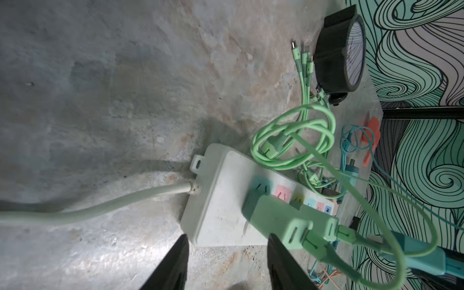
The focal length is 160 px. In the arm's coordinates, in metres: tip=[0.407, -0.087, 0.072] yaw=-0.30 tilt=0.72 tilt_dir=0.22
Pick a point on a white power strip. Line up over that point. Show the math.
White power strip: at (215, 225)
Going straight down, the gripper lands at: (194, 213)
Error right in the image ≈ 0.015 m
Error up in the image ≈ -0.011 m
Image right, in the arm's axes = (cos(yaw), sin(yaw)) = (cos(-0.30), sin(-0.30)) = (0.955, -0.296)
Image up, in the arm's axes = (-sin(yaw), cos(yaw)) = (0.296, 0.955)
Move = error right * image right + error up * image up = 0.015 * (0.955, -0.296) + (-0.011) * (0.296, 0.955) = (0.011, -0.015) m
New position = tip + move = (0.407, -0.087) + (0.011, -0.015) = (0.418, -0.102) m
Length of the move = sqrt(0.011^2 + (-0.015)^2) = 0.019 m
Lined up before moving (within 0.02 m)? 0.019 < 0.02, so yes
